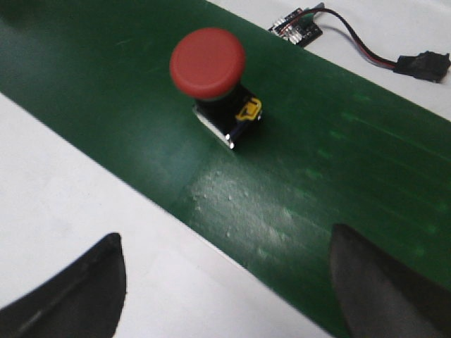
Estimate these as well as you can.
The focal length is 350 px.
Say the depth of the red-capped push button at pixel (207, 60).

6.4 in.

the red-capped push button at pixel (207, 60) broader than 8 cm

no

